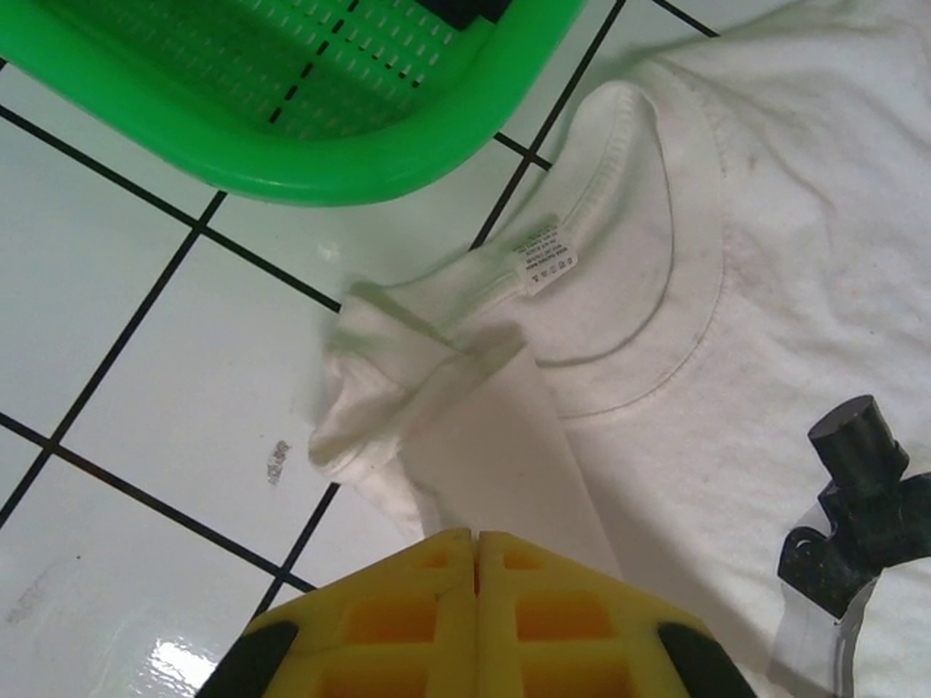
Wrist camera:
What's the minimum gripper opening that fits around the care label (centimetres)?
2.6 centimeters or so.
